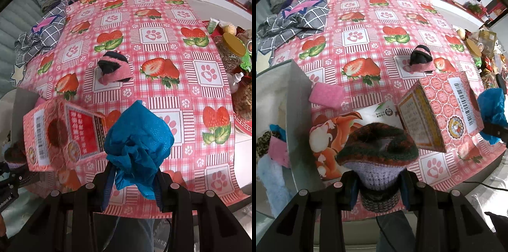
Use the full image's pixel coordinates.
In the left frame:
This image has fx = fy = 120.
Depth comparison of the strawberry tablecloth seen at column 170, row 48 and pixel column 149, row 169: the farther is the strawberry tablecloth seen at column 170, row 48.
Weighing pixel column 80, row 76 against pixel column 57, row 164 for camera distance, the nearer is pixel column 57, row 164.
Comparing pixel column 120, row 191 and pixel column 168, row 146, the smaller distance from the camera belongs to pixel column 168, row 146.
